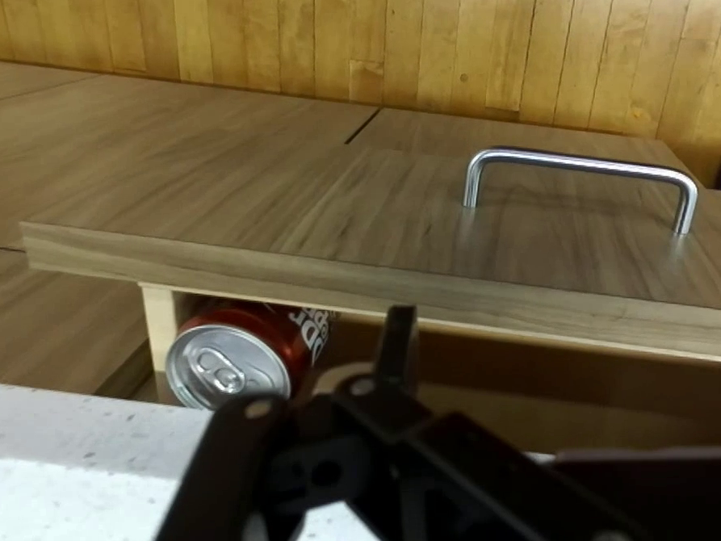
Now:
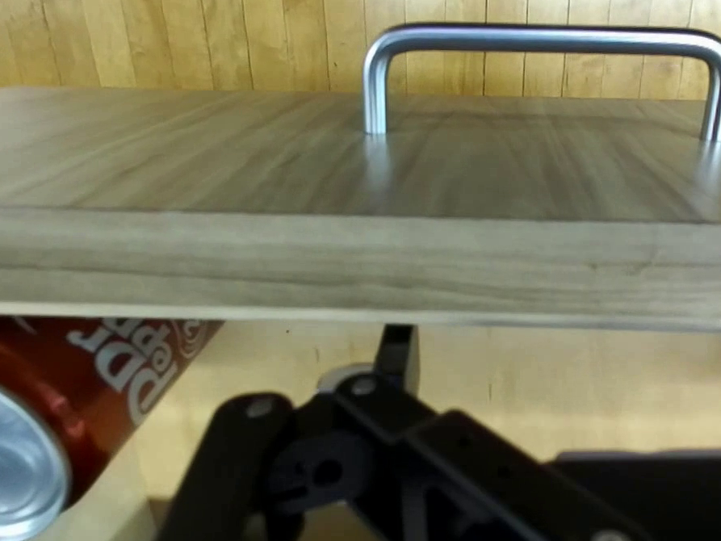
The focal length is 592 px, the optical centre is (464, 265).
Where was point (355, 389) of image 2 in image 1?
on the gripper
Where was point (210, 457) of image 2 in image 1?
on the gripper
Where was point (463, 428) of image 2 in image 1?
on the gripper
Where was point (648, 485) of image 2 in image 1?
on the gripper
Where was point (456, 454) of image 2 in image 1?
on the gripper
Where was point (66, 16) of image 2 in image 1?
out of view
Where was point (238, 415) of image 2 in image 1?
on the gripper
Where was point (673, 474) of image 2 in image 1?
on the gripper
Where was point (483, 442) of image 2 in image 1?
on the gripper
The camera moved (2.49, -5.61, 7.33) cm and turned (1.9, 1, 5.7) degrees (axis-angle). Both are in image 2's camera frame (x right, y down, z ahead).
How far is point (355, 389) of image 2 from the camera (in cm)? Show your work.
In image 1: it moves with the camera, so can't triangulate
Depth by eye ≈ 11.5 cm
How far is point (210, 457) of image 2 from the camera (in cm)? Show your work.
In image 1: it moves with the camera, so can't triangulate
Depth by eye ≈ 9.7 cm
